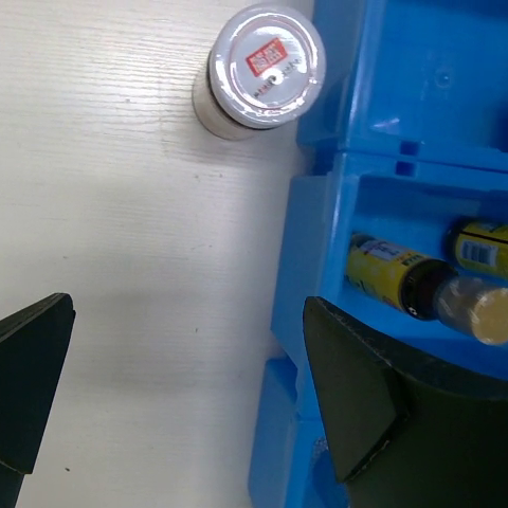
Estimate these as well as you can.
The slim bottle at (416,283) sits 15.0 centimeters from the gripper's fingertips.
The distance separating the blue plastic three-compartment bin at (421,127) from the fingertips is 27.9 centimeters.
For the fingers to line up with the white-and-red printed lid, the hand should shift 3.9 centimeters to the right.
Relative to the camera, the white-and-red printed lid sits at a depth of 21.4 centimeters.
